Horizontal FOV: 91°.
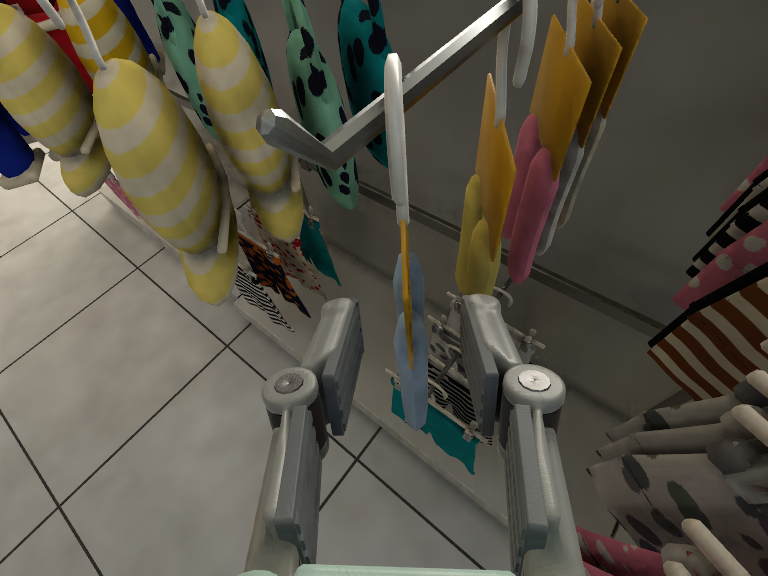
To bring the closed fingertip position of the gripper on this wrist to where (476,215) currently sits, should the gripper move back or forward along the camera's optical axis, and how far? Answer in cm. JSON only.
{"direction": "forward", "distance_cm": 11.1}

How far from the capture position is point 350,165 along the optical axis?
36.1 cm

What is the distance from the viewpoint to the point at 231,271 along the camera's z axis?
12.17 inches

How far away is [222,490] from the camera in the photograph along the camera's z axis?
100.5cm

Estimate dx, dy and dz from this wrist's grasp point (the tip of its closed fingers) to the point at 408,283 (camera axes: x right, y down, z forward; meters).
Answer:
(0.000, -0.022, 0.013)

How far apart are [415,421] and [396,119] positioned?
0.203 metres

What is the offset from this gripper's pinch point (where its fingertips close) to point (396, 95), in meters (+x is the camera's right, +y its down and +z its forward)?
(-0.006, -0.071, -0.035)

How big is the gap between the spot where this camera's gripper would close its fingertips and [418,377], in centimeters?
7.2

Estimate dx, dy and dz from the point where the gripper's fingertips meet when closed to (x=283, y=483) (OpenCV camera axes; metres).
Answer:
(-0.030, 0.019, -0.057)

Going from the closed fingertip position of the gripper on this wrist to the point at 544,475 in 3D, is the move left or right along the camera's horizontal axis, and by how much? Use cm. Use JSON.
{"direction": "right", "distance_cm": 2.2}

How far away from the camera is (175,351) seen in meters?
1.252

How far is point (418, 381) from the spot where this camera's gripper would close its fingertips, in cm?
7.8

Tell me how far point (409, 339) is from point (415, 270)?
0.209ft

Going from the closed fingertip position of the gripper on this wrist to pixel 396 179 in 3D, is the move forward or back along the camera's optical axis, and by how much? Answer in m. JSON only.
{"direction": "back", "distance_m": 0.026}

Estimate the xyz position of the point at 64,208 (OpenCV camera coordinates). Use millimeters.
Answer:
(-1444, -359, 1718)

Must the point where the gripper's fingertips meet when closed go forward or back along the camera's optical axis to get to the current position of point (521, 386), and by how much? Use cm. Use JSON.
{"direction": "back", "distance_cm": 3.9}

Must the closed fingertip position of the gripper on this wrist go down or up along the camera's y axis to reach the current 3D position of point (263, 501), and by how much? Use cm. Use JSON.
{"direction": "down", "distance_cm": 2.5}

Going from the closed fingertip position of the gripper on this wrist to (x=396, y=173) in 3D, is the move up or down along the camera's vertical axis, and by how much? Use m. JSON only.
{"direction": "up", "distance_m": 0.053}

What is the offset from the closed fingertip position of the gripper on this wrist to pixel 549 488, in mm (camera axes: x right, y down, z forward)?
(22, 18, -62)

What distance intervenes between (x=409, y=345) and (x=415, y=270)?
0.202 feet
